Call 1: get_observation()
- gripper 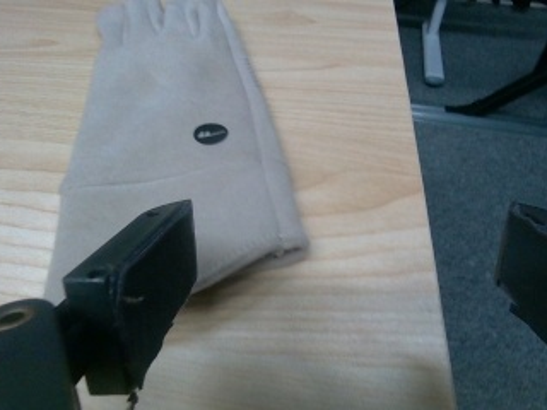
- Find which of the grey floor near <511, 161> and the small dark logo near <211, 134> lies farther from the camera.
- The grey floor.
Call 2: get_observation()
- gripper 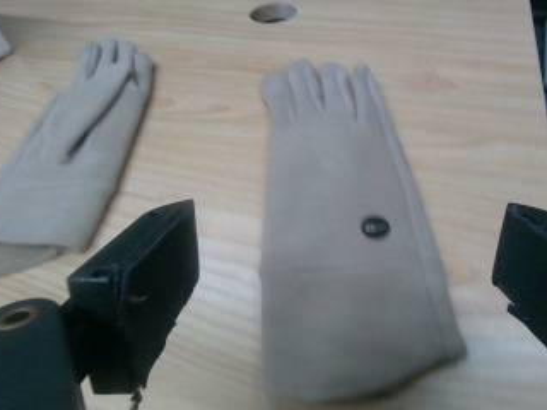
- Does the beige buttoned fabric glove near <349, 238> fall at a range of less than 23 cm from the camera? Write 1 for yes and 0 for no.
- 1
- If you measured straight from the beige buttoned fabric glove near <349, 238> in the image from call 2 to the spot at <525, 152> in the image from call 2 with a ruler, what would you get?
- Around 13.6 cm.
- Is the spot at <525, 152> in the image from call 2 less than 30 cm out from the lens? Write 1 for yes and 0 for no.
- 1
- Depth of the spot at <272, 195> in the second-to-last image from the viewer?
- Around 14.5 cm.
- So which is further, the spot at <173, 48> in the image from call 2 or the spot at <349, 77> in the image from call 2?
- The spot at <173, 48> in the image from call 2.
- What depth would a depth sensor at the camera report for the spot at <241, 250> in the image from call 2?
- Around 20.4 cm.
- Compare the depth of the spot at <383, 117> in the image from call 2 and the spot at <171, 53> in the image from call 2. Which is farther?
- The spot at <171, 53> in the image from call 2.
